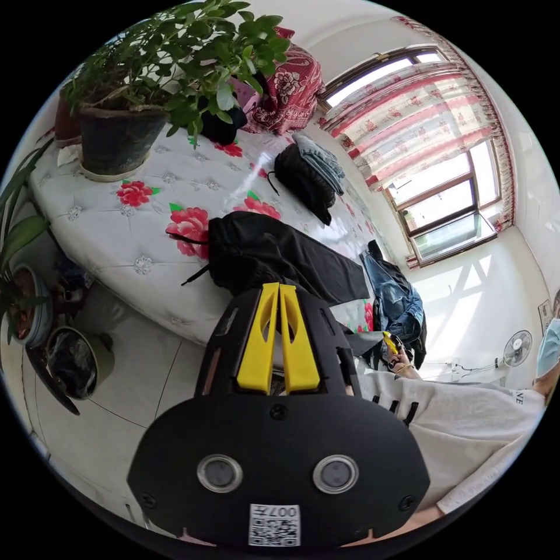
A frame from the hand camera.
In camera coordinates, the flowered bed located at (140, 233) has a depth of 238 mm.
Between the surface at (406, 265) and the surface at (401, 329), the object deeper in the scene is the surface at (406, 265).
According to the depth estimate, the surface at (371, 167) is 1570 mm from the camera.
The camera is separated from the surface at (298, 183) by 624 mm.
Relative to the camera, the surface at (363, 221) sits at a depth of 1708 mm.
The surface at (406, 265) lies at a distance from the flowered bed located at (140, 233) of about 3651 mm.
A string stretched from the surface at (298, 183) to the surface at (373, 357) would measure 974 mm.
